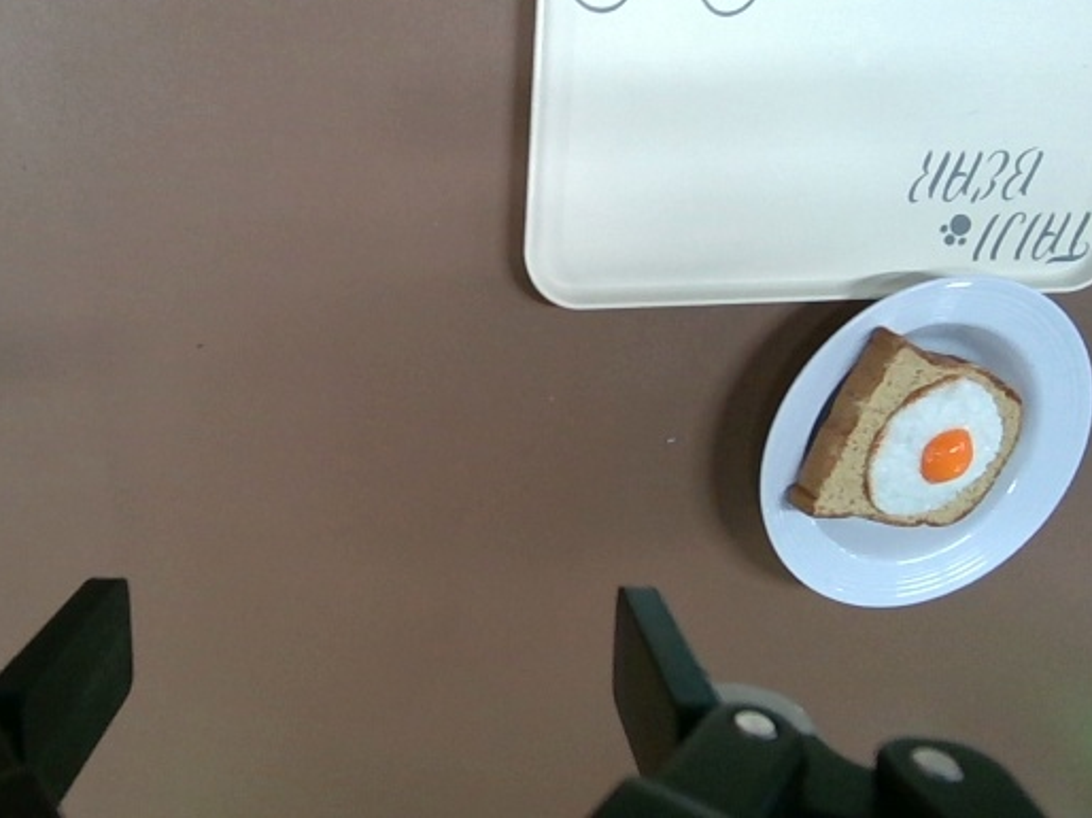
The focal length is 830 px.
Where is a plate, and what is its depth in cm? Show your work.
Location: (865, 553)
Endpoints: (794, 575), (1059, 309)
Apparent size = √((1059 − 794)² + (575 − 309)²) = 375 px
True size ≈ 21.9 cm
Depth = focal length × true size ÷ apparent size = 830 × 21.9 ÷ 375 = 48.5 cm
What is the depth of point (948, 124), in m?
0.464
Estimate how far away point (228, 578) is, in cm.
47.9
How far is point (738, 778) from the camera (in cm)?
9.4
